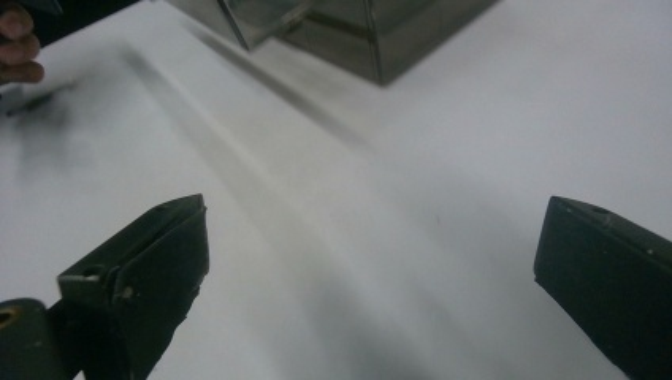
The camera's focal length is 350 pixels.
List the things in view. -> gripper jaws, white surface, shiny grey angular object, fingers
The point at pixel (357, 24) nearer to the lens than the spot at pixel (183, 125)? Reply YES or NO. -> YES
Judging from the image, how far is the spot at pixel (382, 217) from the point at pixel (357, 24)? Answer in a sentence. -> I'd say 118 millimetres.
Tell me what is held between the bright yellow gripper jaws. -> The gripper jaws are dark, not bright yellow, and nothing is held between them.
How far away from the viewer does the spot at pixel (382, 217) sit? Tell me briefly. -> 168 millimetres or so.
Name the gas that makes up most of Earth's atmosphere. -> Nitrogen
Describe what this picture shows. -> Two dark gripper jaws are open over a white surface, with a shiny grey angular object at the top and part of someone's hand at the upper left.
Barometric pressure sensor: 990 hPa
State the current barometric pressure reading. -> 990 hPa
